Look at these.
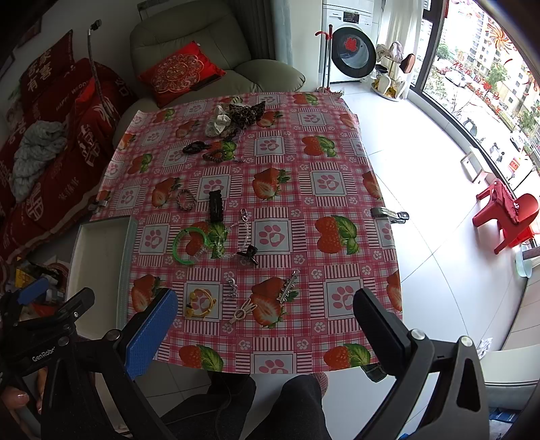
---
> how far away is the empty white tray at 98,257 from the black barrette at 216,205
about 33.4 cm
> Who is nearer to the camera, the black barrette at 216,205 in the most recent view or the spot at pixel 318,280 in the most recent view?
the spot at pixel 318,280 in the most recent view
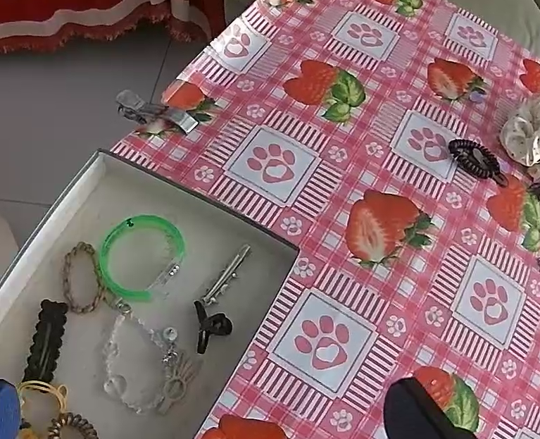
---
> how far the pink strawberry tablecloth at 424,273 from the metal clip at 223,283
about 18.6 cm
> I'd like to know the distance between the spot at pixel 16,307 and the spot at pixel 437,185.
about 42.8 cm
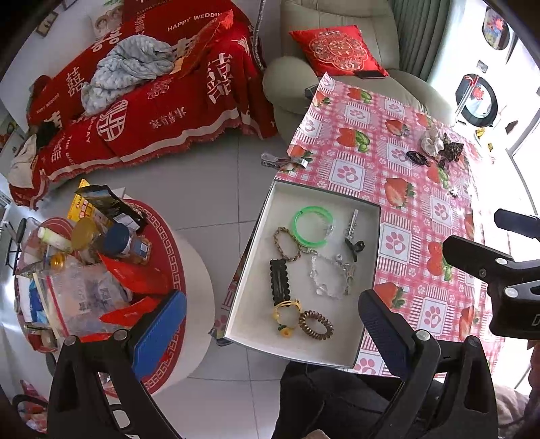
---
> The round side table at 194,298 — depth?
about 59.7 cm
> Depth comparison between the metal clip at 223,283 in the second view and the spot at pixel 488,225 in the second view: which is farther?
the spot at pixel 488,225 in the second view
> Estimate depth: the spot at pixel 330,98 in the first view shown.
about 58.3 cm
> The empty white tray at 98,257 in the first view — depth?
about 39.0 cm
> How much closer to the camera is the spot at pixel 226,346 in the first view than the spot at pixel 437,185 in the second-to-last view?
11.6 cm
